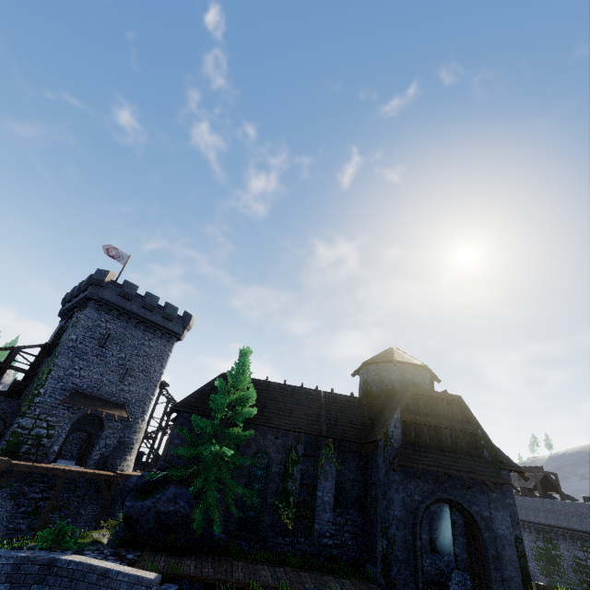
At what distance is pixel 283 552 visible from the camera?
15.1 m

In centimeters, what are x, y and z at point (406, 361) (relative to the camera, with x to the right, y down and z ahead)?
(815, 491, 2166)

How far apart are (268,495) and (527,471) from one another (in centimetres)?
4420

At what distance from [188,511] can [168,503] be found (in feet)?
3.10

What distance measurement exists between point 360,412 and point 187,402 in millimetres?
11471

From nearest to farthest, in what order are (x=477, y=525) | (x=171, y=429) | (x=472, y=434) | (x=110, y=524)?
(x=477, y=525) < (x=472, y=434) < (x=110, y=524) < (x=171, y=429)

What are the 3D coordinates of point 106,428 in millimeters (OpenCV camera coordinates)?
(-17694, 12503, 27688)

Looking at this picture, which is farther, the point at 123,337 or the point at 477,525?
the point at 123,337

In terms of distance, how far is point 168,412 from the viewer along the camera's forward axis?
17.7 metres

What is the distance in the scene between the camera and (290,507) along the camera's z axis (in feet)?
53.2

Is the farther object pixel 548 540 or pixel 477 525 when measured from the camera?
pixel 548 540

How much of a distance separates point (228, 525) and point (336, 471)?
655 centimetres

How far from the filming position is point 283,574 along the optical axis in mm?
12094

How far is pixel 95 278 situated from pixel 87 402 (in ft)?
38.7

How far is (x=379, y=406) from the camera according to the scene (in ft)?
66.5

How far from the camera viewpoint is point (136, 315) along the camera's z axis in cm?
3195

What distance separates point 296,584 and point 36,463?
2336 centimetres

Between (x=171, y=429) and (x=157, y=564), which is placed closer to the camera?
(x=157, y=564)

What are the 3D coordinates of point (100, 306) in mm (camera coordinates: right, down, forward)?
(-19591, 1158, 29641)

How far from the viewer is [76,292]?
106ft

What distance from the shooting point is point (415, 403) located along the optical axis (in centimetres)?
1720

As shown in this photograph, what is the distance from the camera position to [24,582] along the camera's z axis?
771 centimetres

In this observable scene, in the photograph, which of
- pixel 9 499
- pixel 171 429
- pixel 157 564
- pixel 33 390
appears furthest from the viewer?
pixel 171 429
